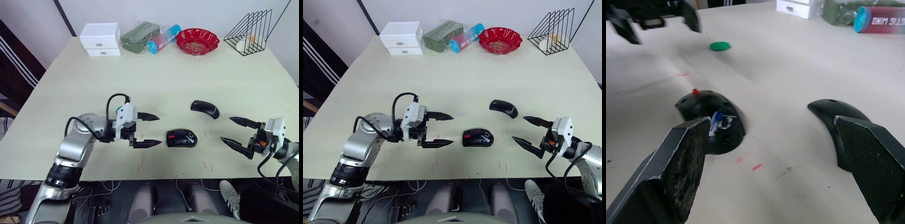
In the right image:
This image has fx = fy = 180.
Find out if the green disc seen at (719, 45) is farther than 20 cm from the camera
Yes.
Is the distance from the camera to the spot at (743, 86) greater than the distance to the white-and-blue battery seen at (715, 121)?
Yes.
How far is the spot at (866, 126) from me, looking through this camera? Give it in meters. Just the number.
0.07
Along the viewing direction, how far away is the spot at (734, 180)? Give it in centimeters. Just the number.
17
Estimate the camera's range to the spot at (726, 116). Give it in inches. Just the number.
8
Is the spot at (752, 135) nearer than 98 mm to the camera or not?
No.
